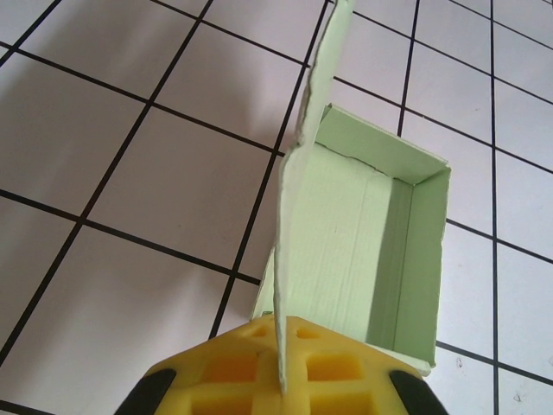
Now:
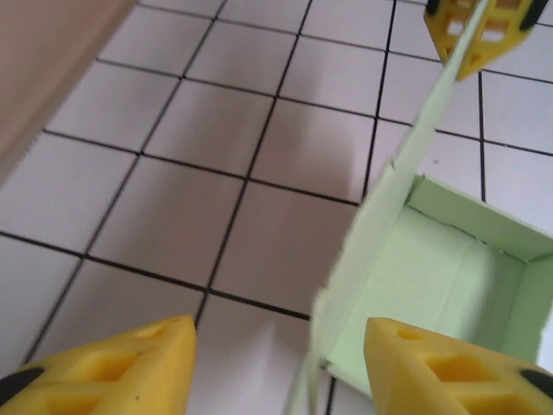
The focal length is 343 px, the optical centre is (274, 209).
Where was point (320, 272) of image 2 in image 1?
[219, 214]
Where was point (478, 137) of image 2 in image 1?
[400, 104]
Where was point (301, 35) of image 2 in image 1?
out of view
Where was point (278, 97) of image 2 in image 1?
[201, 21]
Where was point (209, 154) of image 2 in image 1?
[107, 67]
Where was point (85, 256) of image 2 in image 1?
out of view
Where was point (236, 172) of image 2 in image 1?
[137, 93]
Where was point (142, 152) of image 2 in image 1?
[16, 48]
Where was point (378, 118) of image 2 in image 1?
[307, 66]
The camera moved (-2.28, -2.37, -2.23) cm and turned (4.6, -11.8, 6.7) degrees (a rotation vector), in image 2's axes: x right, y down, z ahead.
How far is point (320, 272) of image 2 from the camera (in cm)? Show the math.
Match in image 1: (219, 214)
Lens distortion: small
With the camera's turn undone = (219, 214) rotated by (-4.6, 11.8, -6.7) degrees = (292, 244)
Parallax in x = 292 - 320 = -28 px
Pixels from centre = 292 - 274 = 18 px
Depth = (focal length * move right - pixels from centre * move ahead) / parallax = (343 * (-2.28) - 18 * (-2.23)) / (-28) = (-782.04 - (-40.14)) / (-28) = -741.9 / (-28) = 26.5 cm
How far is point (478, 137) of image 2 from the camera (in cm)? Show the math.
Match in image 1: (400, 104)
Lens distortion: small
With the camera's turn undone = (400, 104) rotated by (-4.6, 11.8, -6.7) degrees = (470, 105)
Parallax in y = 105 - 137 = -32 px
Pixels from centre = 105 - 209 = -104 px
Depth = (focal length * move down - pixels from centre * move ahead) / parallax = (343 * (-2.37) - (-104) * (-2.23)) / (-32) = (-812.91 - 231.92) / (-32) = -1044.83 / (-32) = 32.7 cm
